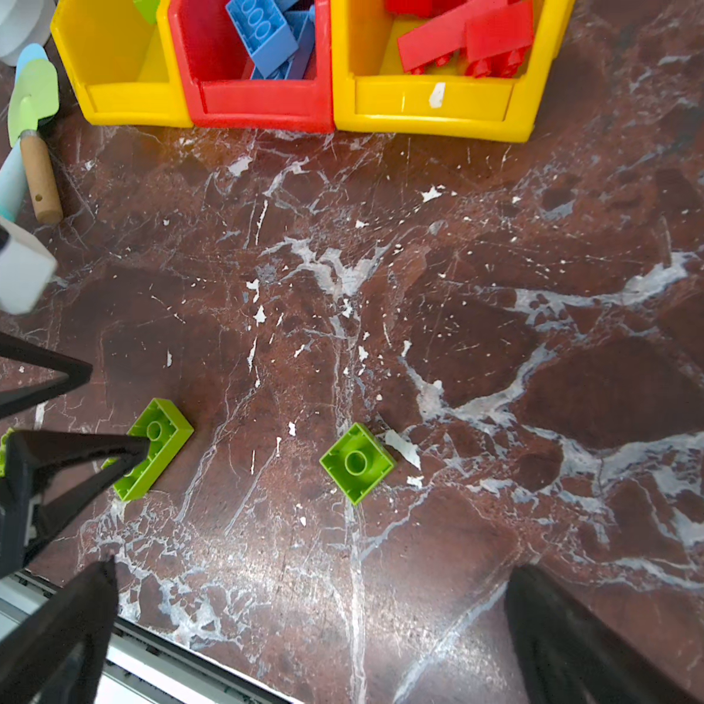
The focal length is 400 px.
To make the long lime green brick seen at column 162, row 423 bump the small square lime green brick seen at column 357, row 460 by a sideways shove, should the shove go leftward or rightward, as the camera sees it?
rightward
If air were blown at the long lime green brick seen at column 162, row 423 from the outside inward toward the photo's middle, which way would the long lime green brick seen at column 162, row 423 be pushed, right or left?
right
If the wooden handle tows the small square lime green brick seen at column 357, row 460 behind it, which way is the pair heading in the image, left or right?
left
Suppose the robot wants the wooden handle to leave its view as fast as possible. Should it rotate the camera left or right?
right
